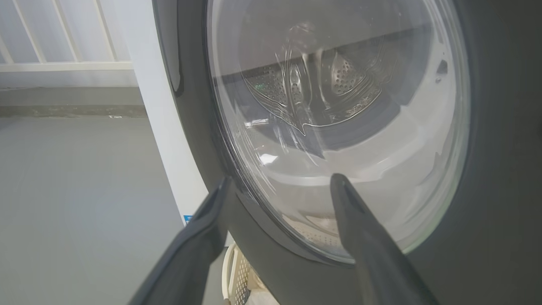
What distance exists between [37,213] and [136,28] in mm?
727

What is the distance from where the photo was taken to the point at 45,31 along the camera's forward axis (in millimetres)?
1063

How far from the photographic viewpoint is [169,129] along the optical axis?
448mm

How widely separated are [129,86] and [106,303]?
3.351 feet

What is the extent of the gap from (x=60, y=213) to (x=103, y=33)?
0.766 m

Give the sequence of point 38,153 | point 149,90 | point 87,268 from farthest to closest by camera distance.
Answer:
point 38,153
point 87,268
point 149,90

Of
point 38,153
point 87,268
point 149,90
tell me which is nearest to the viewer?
point 149,90

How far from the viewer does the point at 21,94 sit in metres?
1.252

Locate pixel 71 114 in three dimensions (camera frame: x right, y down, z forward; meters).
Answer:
(-0.932, -0.179, 1.199)

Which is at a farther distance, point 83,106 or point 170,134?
point 83,106

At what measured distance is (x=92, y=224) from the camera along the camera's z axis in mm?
727

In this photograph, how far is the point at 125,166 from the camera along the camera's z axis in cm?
92.9

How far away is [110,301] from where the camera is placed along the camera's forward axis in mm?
558

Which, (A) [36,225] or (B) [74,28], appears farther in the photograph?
(B) [74,28]

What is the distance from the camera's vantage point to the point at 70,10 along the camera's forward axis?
3.325ft

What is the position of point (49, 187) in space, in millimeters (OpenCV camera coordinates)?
(-722, 113, 848)

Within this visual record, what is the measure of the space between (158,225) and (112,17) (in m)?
0.857

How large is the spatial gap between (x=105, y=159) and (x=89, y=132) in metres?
0.248

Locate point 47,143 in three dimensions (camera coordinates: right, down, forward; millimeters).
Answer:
(-911, -37, 1053)

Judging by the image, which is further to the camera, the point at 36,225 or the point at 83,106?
the point at 83,106

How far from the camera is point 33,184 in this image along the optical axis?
0.862 meters

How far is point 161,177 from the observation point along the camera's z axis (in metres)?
0.867

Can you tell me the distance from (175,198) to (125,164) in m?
0.518
